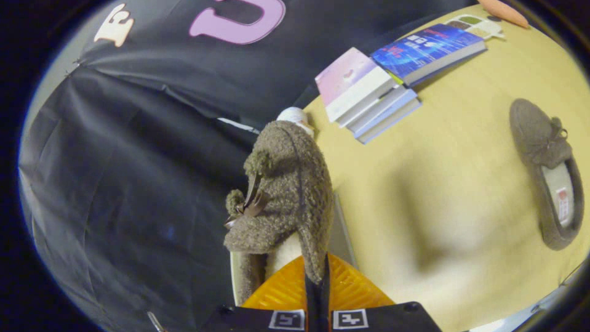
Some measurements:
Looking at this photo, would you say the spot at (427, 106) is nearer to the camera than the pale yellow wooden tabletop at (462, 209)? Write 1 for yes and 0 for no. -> 0
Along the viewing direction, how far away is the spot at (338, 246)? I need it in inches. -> 12.6 in.
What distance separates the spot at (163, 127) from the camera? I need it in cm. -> 65.8 cm.
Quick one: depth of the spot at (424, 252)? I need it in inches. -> 8.7 in.
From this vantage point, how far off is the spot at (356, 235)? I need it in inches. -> 12.8 in.
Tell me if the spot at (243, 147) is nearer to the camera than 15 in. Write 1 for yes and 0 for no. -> 0
